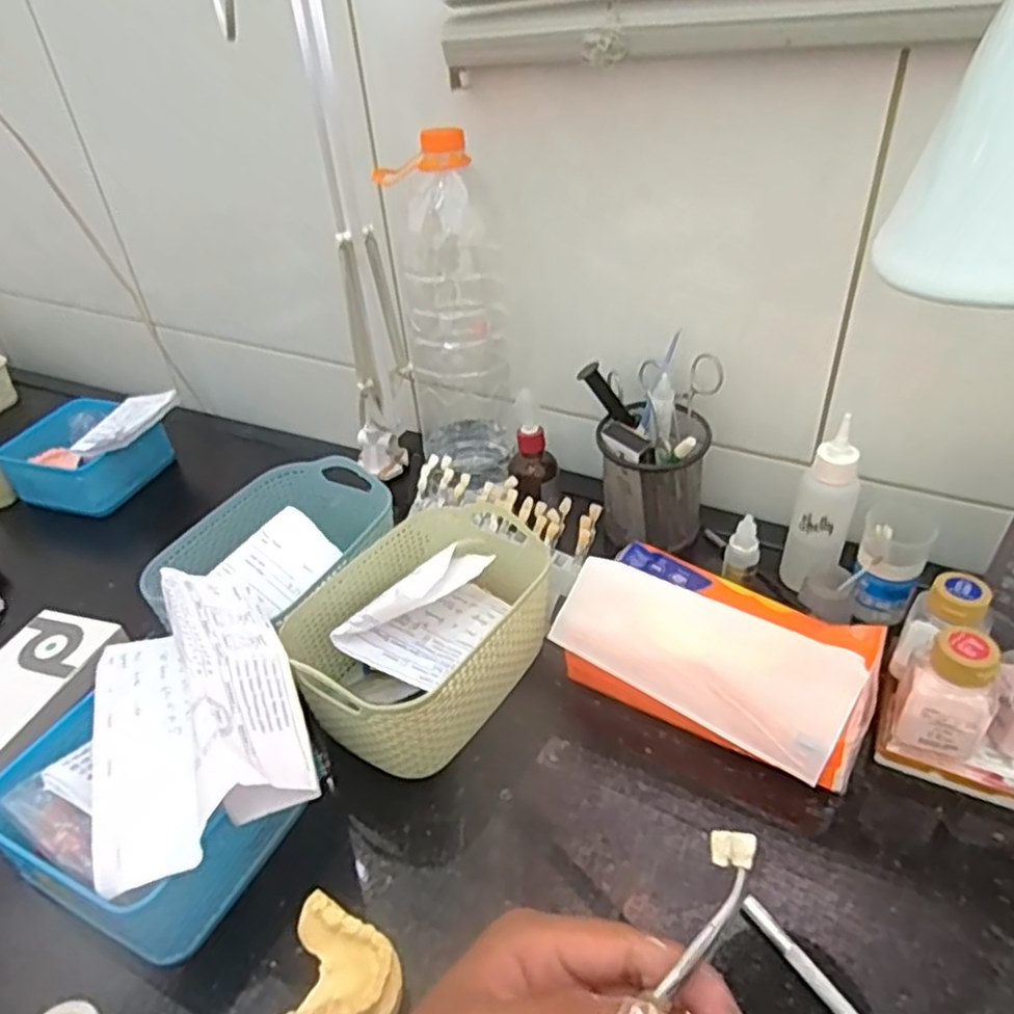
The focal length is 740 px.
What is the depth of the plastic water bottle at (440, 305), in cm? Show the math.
Edges: (424, 128), (491, 479)
True span ≈ 29.4 cm
Span in pixels = √((491 − 424)² + (479 − 128)²) = 357 px
Depth = focal length × true span / span in pixels = 740 × 29.4 / 357 = 60.9 cm
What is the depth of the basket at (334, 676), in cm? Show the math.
Edges: (324, 732), (528, 530)
True span ≈ 19.3 cm
Span in pixels = √((528 − 324)² + (732 − 530)²) = 287 px
Depth = focal length × true span / span in pixels = 740 × 19.3 / 287 = 49.8 cm
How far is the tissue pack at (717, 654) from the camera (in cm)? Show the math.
Edges: (559, 609), (870, 717)
True span ≈ 20.9 cm
Span in pixels = √((870 − 559)² + (717 − 609)²) = 329 px
Depth = focal length × true span / span in pixels = 740 × 20.9 / 329 = 47.0 cm
